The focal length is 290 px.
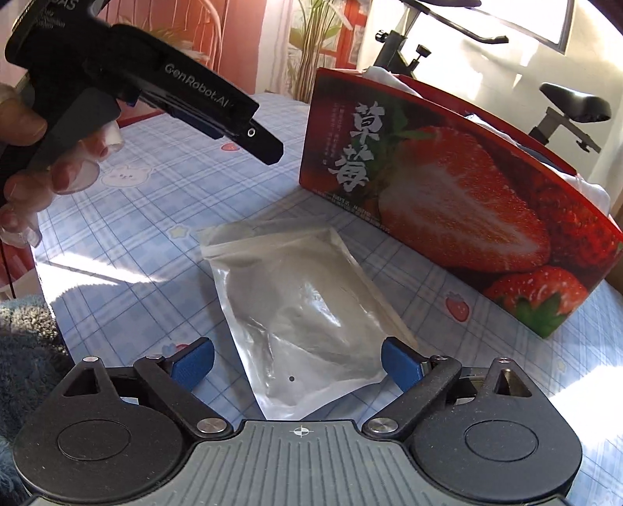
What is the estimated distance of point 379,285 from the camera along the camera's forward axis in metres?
0.217

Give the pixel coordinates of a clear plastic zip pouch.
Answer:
(308, 315)

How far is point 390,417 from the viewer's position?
0.060m

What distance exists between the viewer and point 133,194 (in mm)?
258

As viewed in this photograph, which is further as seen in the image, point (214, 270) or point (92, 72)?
point (214, 270)

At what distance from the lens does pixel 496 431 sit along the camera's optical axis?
0.046 meters

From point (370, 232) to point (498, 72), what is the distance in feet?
3.606

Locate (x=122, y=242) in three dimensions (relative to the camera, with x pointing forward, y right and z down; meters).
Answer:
(0.211, -0.146, -0.025)

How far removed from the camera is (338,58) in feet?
2.388

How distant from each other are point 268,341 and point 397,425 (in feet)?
0.374

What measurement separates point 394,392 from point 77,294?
0.747 ft

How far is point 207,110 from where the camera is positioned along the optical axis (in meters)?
0.112

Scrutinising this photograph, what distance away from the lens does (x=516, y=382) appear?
0.066m

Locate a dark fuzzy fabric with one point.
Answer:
(27, 350)

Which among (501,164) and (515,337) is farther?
(515,337)

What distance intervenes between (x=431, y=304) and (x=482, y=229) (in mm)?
74

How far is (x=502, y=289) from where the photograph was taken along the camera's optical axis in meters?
0.206

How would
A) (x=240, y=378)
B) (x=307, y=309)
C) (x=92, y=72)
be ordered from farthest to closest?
1. (x=307, y=309)
2. (x=240, y=378)
3. (x=92, y=72)

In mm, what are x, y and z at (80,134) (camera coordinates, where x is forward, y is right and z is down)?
(106, -113, -72)
